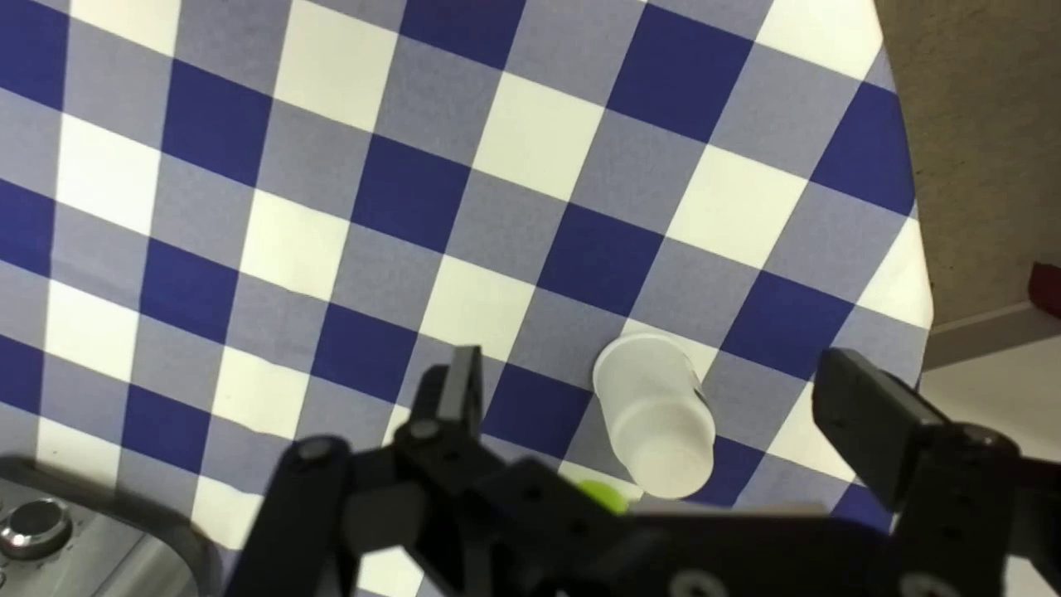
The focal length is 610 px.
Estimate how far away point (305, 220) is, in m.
0.27
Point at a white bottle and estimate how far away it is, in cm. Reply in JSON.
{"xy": [655, 414], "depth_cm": 22.5}
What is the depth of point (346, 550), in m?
0.10
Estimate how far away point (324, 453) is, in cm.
10.5
